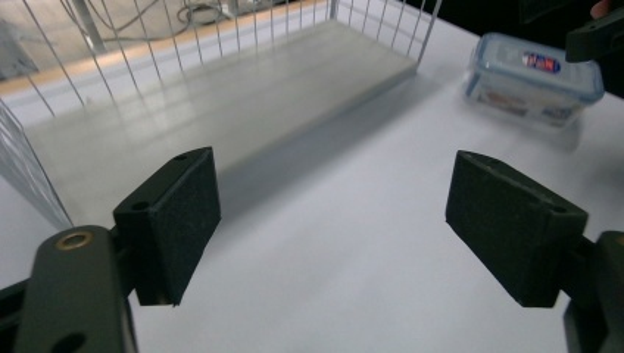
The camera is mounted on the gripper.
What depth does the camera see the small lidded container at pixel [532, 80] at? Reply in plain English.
From the lens, the small lidded container at pixel [532, 80] is about 32.0 centimeters away.
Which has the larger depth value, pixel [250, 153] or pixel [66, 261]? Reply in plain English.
In terms of distance to the camera, between pixel [250, 153] and pixel [66, 261] the larger belongs to pixel [250, 153].
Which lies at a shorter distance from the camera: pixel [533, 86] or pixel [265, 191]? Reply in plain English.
Comparing how far pixel [533, 86] and pixel [265, 191] are from the camera, the nearer is pixel [265, 191].
